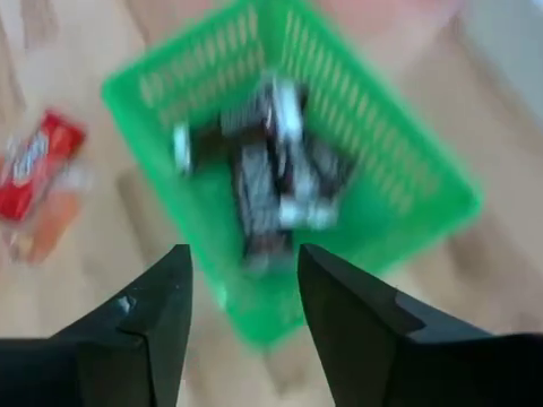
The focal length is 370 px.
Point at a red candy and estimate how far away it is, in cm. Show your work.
Pixel: (54, 143)
Opposite edges: (1, 216), (68, 121)
Size in pixels = sqrt((68 - 1)^2 + (216 - 121)^2) = 116 px
Physical size: about 7.4 cm
Distance from the camera = focal length * physical size / size in pixels = 370 * 7.4 / 116 = 23.6 cm
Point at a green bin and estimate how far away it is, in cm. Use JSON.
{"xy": [411, 199], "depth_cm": 18.1}
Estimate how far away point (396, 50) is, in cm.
22.8
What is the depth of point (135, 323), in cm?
6.2
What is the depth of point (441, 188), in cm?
15.7
